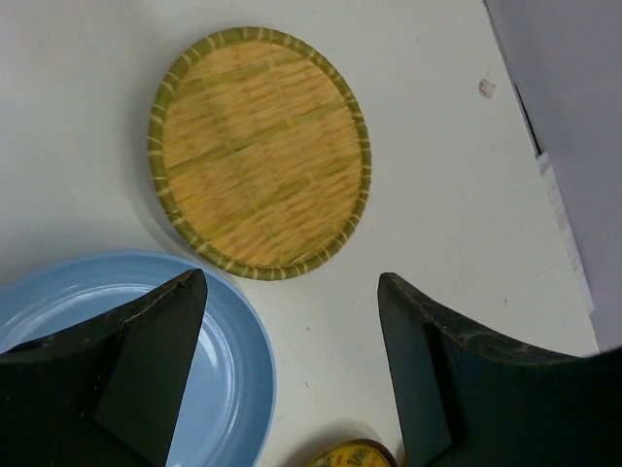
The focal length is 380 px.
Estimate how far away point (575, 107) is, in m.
0.491
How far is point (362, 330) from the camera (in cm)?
35.4
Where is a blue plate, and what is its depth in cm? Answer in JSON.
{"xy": [228, 370], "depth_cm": 27.6}
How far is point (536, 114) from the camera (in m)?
0.530
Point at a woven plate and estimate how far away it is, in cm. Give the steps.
Pixel: (259, 151)
Edge pixels: (259, 27), (259, 279)
Span in the image = 279 - 27 = 252 px
Actual span ≈ 17.4 cm
Depth = focal length · actual span / span in the image = 380 · 17.4 / 252 = 26.2 cm
